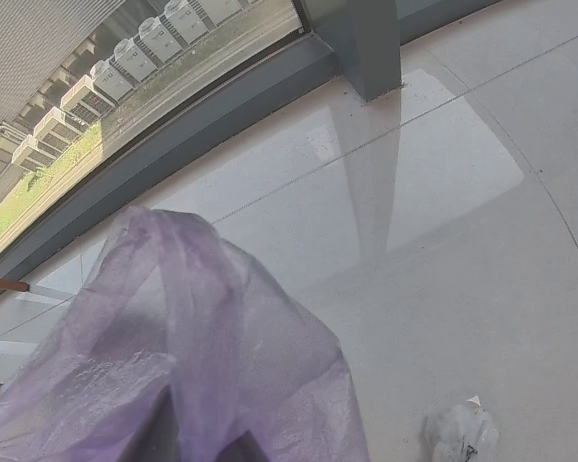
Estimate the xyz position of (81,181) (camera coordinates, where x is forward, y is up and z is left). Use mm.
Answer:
(514, 114, 441)

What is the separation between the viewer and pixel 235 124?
0.466 meters

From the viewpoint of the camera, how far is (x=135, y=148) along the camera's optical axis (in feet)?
1.631

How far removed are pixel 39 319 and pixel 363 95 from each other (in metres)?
0.827

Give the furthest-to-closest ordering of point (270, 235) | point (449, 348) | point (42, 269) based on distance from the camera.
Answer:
point (42, 269), point (270, 235), point (449, 348)

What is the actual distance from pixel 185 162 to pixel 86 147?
22.1cm

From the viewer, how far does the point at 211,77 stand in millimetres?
465

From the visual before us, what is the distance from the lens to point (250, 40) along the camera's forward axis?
0.435 metres

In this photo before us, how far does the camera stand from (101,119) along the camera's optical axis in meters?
0.442

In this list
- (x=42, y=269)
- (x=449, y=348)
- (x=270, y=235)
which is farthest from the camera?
(x=42, y=269)

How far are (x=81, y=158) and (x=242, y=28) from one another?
16.04 inches

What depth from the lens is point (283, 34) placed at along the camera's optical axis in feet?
1.456

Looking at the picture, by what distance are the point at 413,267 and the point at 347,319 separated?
10.2cm

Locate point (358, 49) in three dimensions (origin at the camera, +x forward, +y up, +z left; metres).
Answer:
(0.346, 0.226, -0.100)

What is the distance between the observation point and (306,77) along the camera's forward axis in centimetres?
44.0

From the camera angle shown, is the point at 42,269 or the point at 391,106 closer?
the point at 391,106

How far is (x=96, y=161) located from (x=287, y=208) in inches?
16.21

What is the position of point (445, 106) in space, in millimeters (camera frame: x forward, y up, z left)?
(402, 175, -236)

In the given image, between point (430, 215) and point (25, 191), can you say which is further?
point (25, 191)

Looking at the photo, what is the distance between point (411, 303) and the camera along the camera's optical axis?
0.347 metres

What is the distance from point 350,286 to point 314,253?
6.4cm

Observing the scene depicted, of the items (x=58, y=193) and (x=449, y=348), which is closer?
(x=449, y=348)

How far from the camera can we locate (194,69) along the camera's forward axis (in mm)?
442
